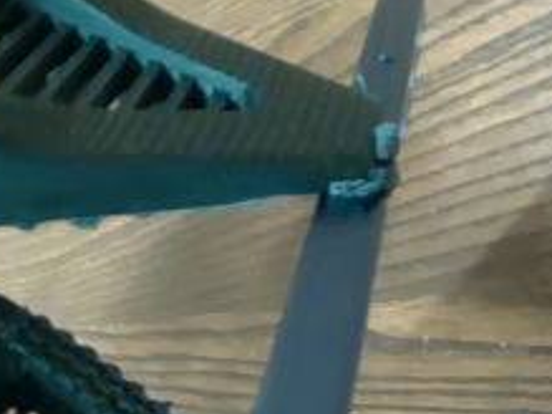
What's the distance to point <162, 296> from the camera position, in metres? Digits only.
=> 0.335
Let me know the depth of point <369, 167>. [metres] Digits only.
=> 0.091
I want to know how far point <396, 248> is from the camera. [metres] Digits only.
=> 0.257
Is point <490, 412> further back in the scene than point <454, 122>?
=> No.
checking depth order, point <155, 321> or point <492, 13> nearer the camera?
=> point <492, 13>
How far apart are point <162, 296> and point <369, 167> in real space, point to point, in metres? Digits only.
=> 0.254
